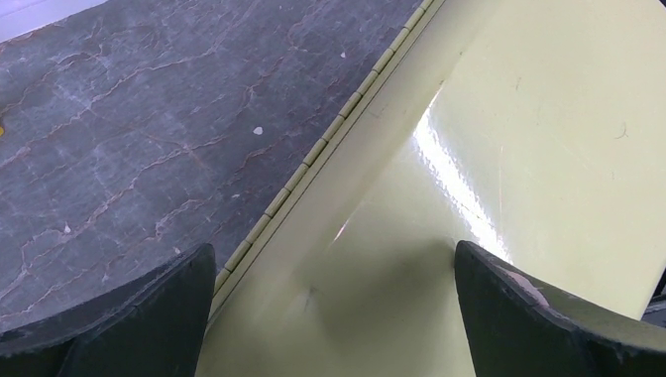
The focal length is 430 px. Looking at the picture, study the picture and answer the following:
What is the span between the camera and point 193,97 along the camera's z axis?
13.46 inches

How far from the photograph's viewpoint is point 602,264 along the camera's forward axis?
0.170 meters

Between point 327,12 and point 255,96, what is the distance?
0.324 ft

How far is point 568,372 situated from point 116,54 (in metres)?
0.366

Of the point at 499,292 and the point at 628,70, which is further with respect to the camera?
the point at 628,70

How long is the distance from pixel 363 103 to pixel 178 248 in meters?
0.218

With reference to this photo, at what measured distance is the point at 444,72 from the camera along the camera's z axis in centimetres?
15.2

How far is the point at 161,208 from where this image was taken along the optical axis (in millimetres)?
324

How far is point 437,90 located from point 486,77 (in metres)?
0.021

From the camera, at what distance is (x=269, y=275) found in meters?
0.137

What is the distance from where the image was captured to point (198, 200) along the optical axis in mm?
329

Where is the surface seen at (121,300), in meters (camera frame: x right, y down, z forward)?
(-0.046, 0.025, 0.094)

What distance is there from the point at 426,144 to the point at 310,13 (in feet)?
0.862

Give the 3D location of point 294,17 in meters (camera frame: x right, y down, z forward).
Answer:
(-0.032, -0.145, 0.365)

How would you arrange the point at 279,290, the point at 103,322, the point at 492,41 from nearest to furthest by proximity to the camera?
the point at 103,322 < the point at 279,290 < the point at 492,41

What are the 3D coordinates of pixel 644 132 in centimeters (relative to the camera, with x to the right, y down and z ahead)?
(13.3, -2.4, 17.9)

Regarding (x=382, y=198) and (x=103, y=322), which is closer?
(x=103, y=322)

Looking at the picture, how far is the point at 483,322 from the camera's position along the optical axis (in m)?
0.118

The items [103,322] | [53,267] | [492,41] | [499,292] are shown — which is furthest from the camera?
[53,267]

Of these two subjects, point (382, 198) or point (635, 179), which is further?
point (635, 179)

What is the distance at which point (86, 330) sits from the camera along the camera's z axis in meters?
0.075

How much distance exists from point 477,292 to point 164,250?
10.23 inches

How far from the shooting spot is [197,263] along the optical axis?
12.7 centimetres
